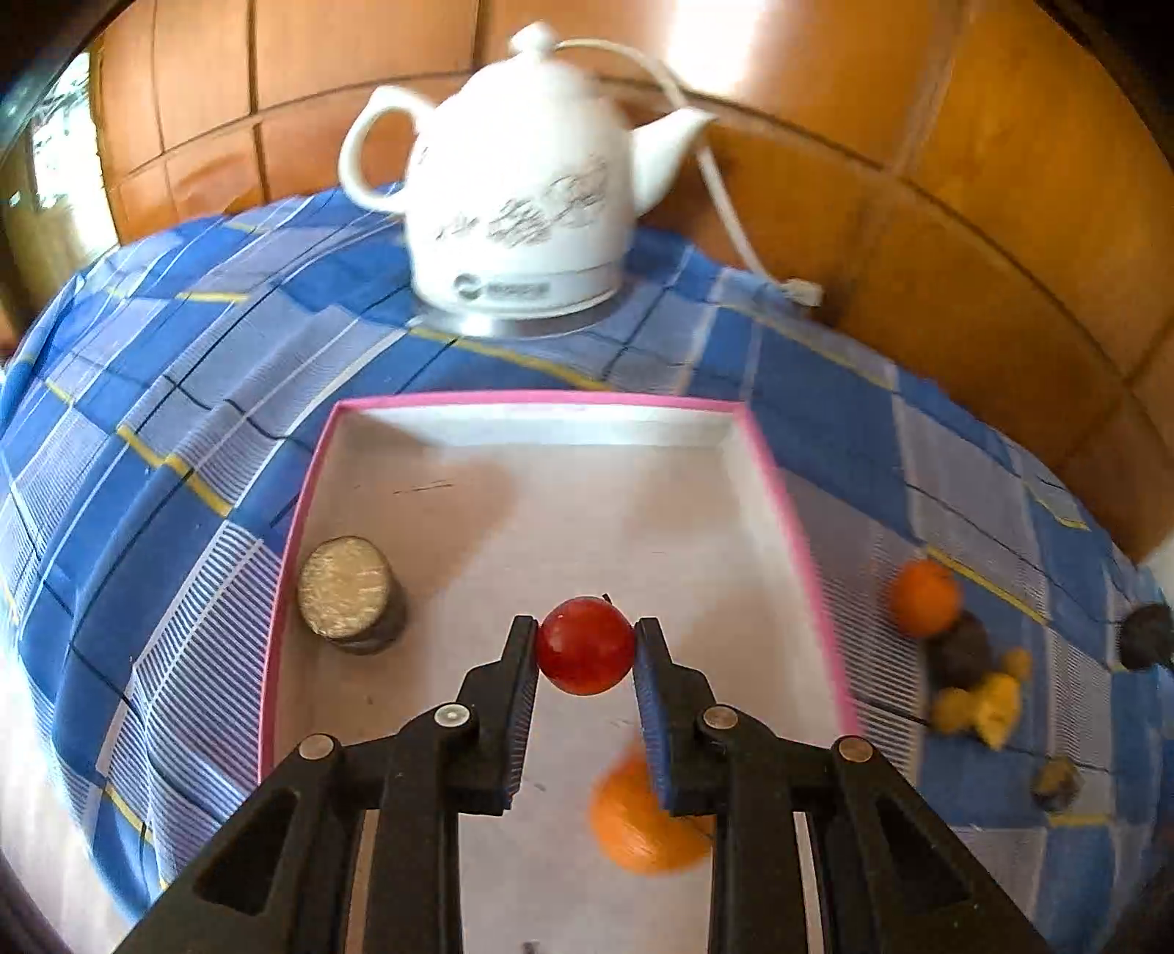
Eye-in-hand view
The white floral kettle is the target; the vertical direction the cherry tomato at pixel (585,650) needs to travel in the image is up.
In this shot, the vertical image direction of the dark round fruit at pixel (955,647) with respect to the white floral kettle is down.
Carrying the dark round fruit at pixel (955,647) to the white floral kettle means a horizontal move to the left in the frame.
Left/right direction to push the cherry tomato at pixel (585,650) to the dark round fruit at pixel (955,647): right.
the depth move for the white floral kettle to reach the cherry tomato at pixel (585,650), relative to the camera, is closer
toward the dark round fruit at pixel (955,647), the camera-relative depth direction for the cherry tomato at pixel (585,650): farther
